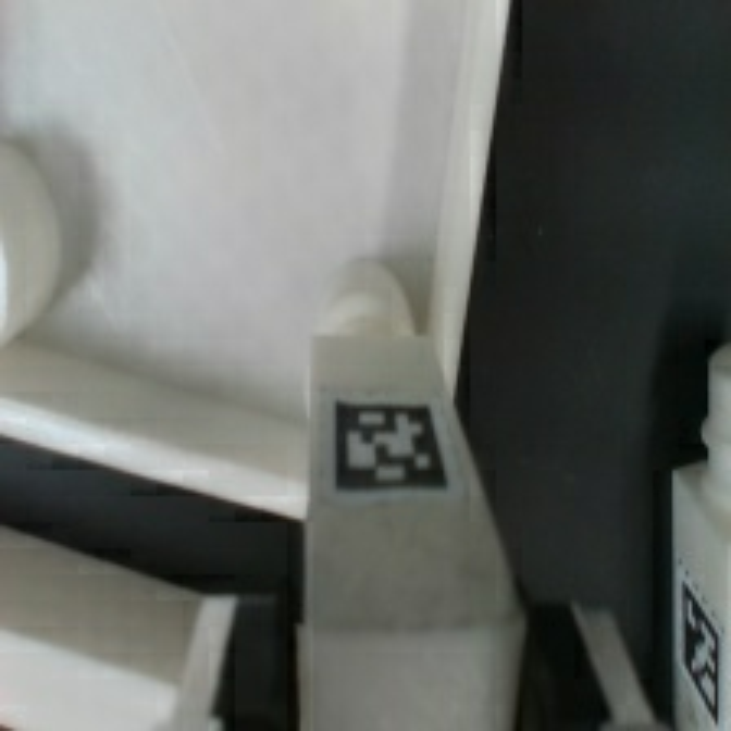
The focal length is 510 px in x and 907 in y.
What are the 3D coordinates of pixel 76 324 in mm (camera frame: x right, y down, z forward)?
(-98, -7, 173)

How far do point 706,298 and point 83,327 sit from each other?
0.212 metres

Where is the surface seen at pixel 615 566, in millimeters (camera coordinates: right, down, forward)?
(93, 44, 196)

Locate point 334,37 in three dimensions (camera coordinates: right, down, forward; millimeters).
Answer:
(-11, -56, 159)

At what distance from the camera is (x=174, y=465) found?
0.154 meters

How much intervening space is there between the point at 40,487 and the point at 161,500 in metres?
0.044

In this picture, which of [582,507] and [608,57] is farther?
[582,507]

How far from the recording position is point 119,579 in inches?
7.45

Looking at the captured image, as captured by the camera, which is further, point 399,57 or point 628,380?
point 628,380

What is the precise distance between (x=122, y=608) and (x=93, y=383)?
47 millimetres

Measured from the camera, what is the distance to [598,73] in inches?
6.46

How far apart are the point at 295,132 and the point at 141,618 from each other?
10.9 cm

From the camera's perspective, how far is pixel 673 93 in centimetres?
16.5

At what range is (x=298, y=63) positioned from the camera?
16.0cm

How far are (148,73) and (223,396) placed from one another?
6.3 centimetres

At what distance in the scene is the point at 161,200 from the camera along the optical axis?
0.167 m

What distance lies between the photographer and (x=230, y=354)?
17.6cm

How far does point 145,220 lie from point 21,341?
4.8cm

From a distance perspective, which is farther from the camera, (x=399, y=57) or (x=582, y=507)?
(x=582, y=507)

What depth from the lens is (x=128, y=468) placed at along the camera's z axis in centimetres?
15.5

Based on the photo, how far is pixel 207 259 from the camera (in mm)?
171
